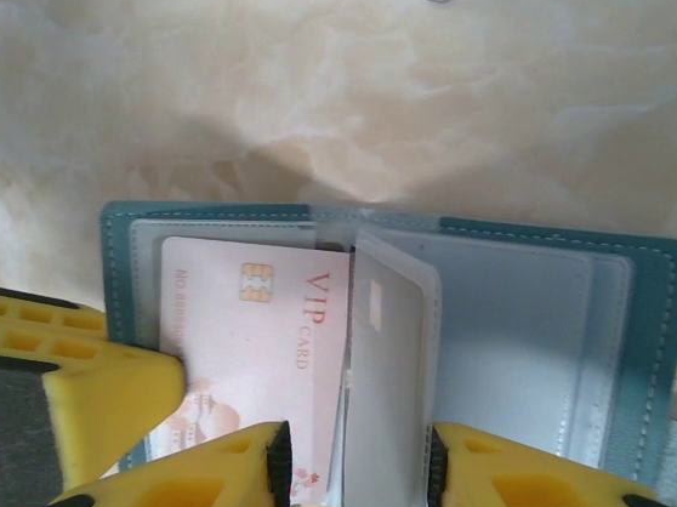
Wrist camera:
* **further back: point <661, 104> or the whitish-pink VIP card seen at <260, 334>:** the whitish-pink VIP card seen at <260, 334>
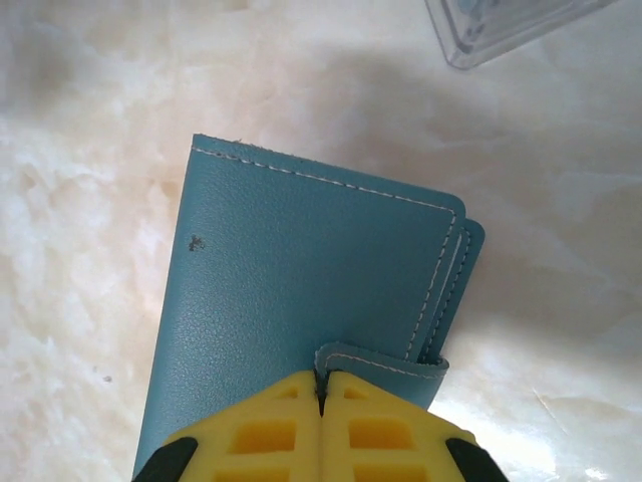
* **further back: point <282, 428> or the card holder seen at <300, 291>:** the card holder seen at <300, 291>
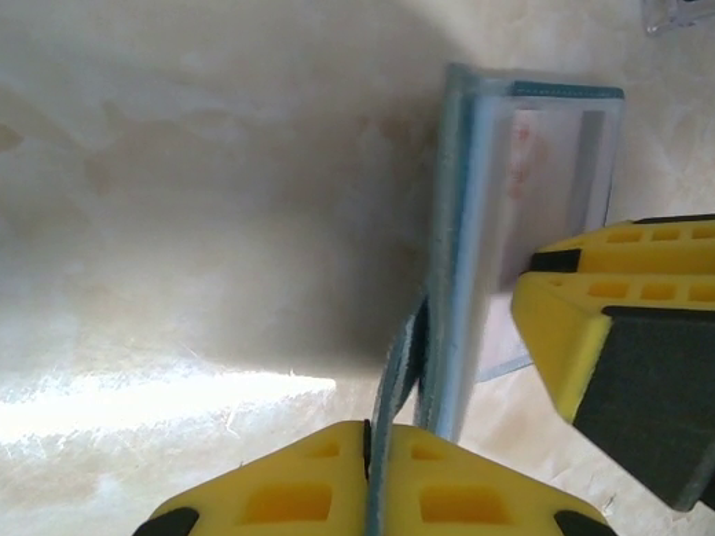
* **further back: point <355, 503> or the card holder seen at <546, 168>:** the card holder seen at <546, 168>
